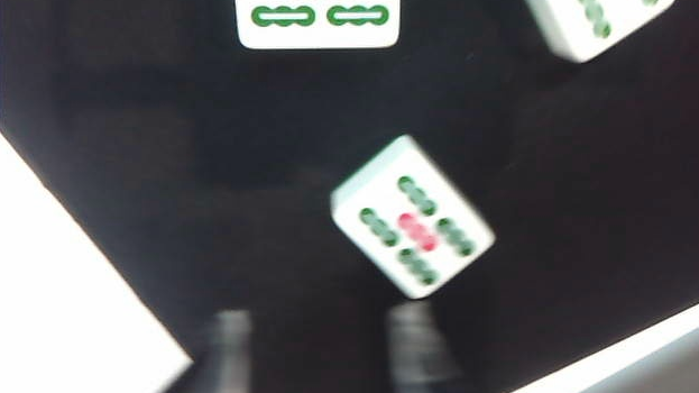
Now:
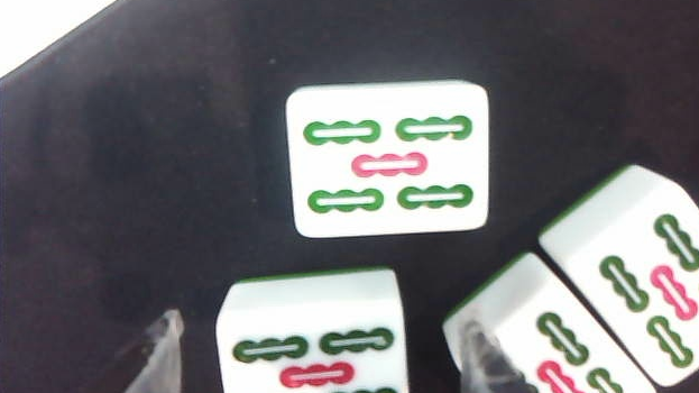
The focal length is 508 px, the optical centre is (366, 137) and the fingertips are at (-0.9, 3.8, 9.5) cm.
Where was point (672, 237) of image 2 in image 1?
out of view
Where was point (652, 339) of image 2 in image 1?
[580, 6]
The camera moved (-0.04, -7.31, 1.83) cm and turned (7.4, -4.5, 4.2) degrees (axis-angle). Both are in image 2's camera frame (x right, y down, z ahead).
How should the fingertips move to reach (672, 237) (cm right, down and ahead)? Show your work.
Match in image 1: out of view, so can't triangulate
Depth by eye ~ 12.2 cm
Right of the camera = (x - centre x) * depth / focal length = (672 - 366) * 12.2 / 508 = 7.3 cm
Down from the camera = (y - centre y) * depth / focal length = (237 - 137) * 12.2 / 508 = 2.4 cm
From the fingertips = (right, down, depth) - fingertips = (7.3, 2.4, 12.2) - (-0.9, 3.8, 9.5) = (8.2, -1.4, 2.7) cm
Is that point where the fingertips would close? no
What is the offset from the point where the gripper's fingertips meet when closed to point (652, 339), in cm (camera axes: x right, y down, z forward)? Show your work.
Match in image 1: (580, 6)
Lens distortion: small
With the camera's turn undone = (580, 6) rotated by (-7.4, 4.5, -4.2) degrees = (614, 54)
Parallax in y = 54 - 339 = -285 px
Pixels from centre = 54 - 137 = -83 px
Depth = (focal length * move down - pixels from centre * move ahead) / parallax = (508 * (-7.31) - (-83) * 1.83) / (-285) = (-3713.48 - (-151.89)) / (-285) = -3561.59 / (-285) = 12.5 cm
Right of the camera = (x - centre x) * depth / focal length = (652 - 366) * 12.5 / 508 = 7.0 cm
Down from the camera = (y - centre y) * depth / focal length = (339 - 137) * 12.5 / 508 = 5.0 cm
From the fingertips = (right, down, depth) - fingertips = (7.0, 5.0, 12.5) - (-0.9, 3.8, 9.5) = (7.9, 1.2, 3.0) cm
Is that point where the fingertips would close? no
